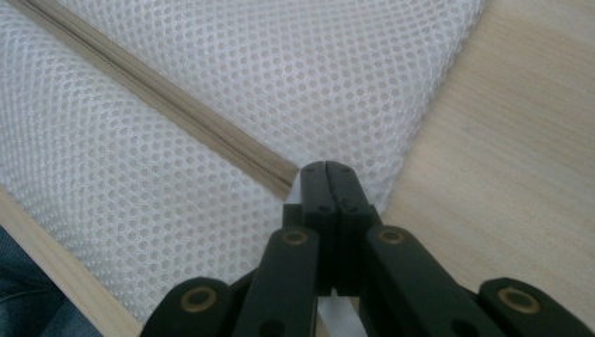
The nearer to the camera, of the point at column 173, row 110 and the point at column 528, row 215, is the point at column 528, row 215.
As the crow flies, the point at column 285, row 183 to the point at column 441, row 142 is 2.7 inches.
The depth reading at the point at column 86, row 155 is 5.3 inches.
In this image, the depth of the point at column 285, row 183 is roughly 4.9 inches.
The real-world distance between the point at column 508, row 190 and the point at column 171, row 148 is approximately 5.5 inches.
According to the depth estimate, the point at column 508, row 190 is 4.9 inches from the camera.
